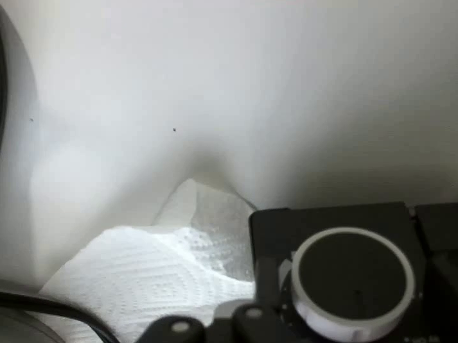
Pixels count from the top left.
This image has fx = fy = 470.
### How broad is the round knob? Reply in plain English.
Around 4.1 centimeters, I'd say.

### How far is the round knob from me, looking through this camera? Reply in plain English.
Close to 15.9 centimeters.

